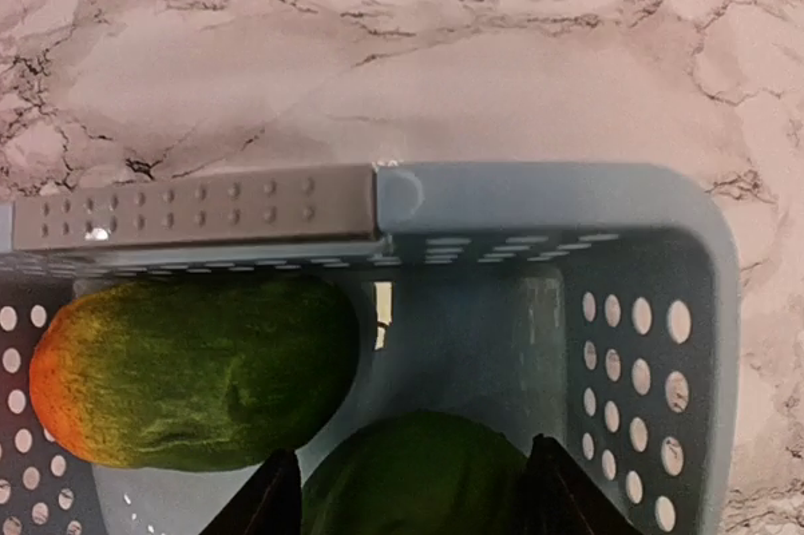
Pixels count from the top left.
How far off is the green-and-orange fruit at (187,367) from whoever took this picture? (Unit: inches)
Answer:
~4.0 inches
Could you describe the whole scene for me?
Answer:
A grayish-blue plastic basket with holes in its sides sits on a pale, veined surface. Inside are a mostly green fruit that turns yellow and orange at one end and a dark green, rounded item. Dark gripper fingers poke in from the bottom of the view, close to the dark green item.
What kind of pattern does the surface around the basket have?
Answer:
Marble-like, with dark veins
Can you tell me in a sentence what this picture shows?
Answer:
A gripper reaches into a grayish-blue plastic basket holding a green fruit with an orange end and another dark green, rounded item.
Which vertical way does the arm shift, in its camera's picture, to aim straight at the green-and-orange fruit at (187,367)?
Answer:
Up
